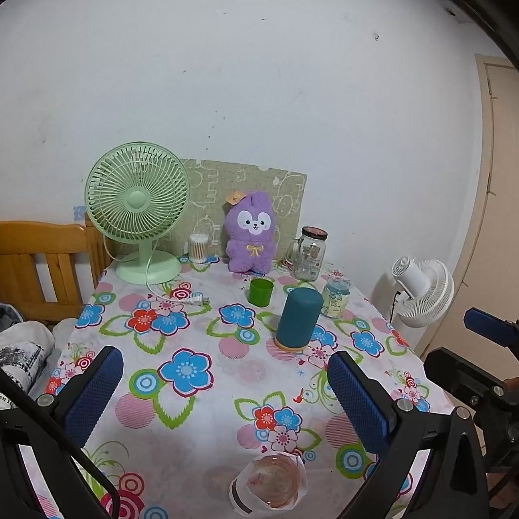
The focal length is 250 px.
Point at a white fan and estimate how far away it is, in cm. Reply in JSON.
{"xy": [421, 291], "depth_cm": 69.1}
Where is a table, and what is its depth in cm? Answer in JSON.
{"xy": [205, 415], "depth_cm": 29.2}
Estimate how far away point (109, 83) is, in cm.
45.0
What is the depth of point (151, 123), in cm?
53.6
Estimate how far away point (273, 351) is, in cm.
41.4
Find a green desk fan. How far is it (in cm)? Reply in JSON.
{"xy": [137, 203], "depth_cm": 43.1}
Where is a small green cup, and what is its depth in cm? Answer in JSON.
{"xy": [260, 292], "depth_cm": 52.0}
